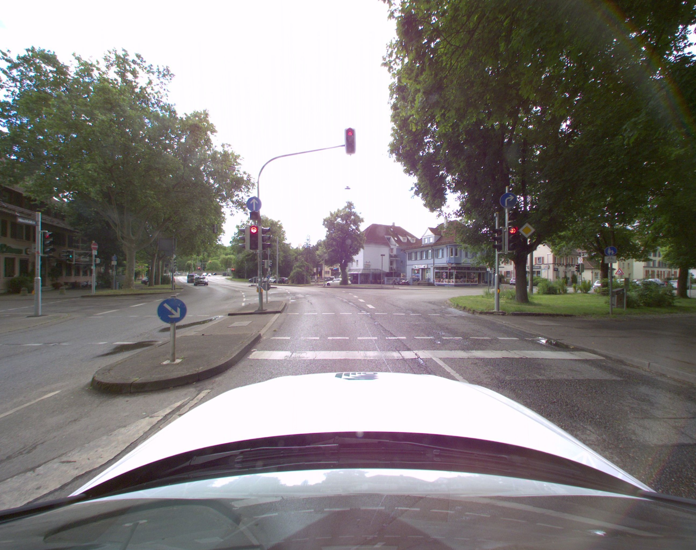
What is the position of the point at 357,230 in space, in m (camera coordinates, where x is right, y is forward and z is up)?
(0.59, 34.65, 5.67)

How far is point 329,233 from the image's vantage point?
35.4 meters

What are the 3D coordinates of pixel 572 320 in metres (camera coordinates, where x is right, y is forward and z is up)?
(7.81, 9.28, -1.66)

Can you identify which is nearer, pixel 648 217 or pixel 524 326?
pixel 524 326

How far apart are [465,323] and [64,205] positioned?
1356 inches

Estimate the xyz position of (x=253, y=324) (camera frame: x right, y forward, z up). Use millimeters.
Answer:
(-3055, 8019, -1543)

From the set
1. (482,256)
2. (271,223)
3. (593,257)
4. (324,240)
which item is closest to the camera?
(482,256)

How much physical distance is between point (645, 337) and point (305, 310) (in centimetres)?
1048

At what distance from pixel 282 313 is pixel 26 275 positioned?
28.9 metres

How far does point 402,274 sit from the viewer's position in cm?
5326

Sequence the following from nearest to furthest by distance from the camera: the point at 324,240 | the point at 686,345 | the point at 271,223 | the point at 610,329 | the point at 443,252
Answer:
the point at 686,345 < the point at 610,329 < the point at 324,240 < the point at 443,252 < the point at 271,223

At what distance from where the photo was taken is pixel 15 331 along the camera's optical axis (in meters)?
7.49

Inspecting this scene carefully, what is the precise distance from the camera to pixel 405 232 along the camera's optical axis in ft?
217

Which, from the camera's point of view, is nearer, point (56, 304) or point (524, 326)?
point (524, 326)

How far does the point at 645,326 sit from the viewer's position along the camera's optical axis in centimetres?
838

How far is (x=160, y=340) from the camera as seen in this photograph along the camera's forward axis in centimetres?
639

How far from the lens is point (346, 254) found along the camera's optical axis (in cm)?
3862

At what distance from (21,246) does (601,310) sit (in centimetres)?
4142

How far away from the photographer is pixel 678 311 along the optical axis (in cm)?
1234

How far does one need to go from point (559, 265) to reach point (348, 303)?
52407 millimetres

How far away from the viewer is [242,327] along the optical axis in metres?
7.59

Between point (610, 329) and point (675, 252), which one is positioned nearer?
point (610, 329)

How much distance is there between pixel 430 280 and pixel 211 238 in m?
36.5
